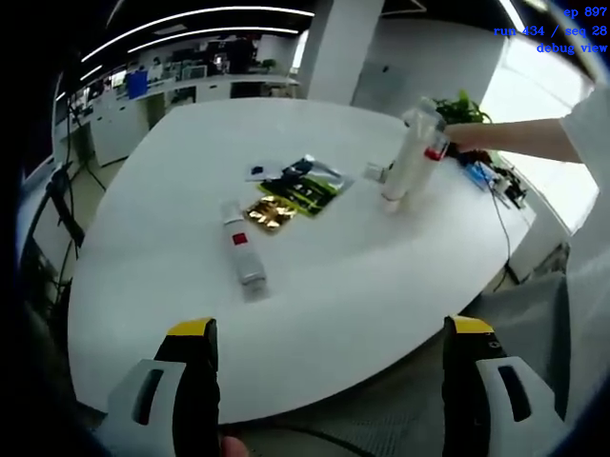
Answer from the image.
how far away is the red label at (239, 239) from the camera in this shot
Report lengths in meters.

The picture puts the red label at (239, 239) at a depth of 0.206 m.

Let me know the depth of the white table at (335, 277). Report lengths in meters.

Looking through the camera, the white table at (335, 277) is about 0.234 m away.

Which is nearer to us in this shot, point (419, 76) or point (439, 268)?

From the camera's viewpoint, the closer of point (419, 76) and point (439, 268) is point (439, 268).

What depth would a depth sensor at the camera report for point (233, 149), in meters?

From the look of it, point (233, 149) is 0.395 m from the camera.

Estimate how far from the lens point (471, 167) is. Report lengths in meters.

From the viewpoint of this photo, point (471, 167) is 0.685 m away.

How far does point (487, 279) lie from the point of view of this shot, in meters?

From the look of it, point (487, 279) is 0.290 m from the camera.

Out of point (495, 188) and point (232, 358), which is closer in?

Of point (232, 358) and point (495, 188), the one nearer the lens is point (232, 358).

